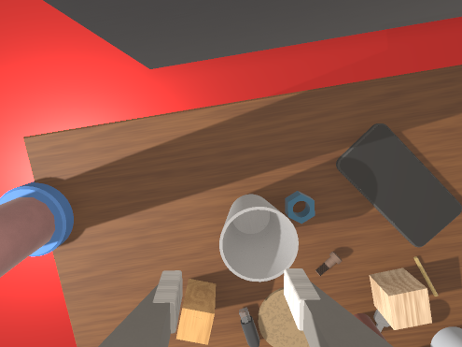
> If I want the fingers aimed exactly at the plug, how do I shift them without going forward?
35 millimetres right, 178 millimetres down
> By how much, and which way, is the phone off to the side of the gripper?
215 millimetres right
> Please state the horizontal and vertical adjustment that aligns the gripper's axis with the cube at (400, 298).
205 millimetres right, 116 millimetres down
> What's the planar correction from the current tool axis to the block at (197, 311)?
30 millimetres left, 123 millimetres down
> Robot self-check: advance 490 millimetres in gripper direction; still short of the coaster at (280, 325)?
no
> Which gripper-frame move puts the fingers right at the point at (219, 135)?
3 millimetres left, 71 millimetres up, 202 millimetres forward
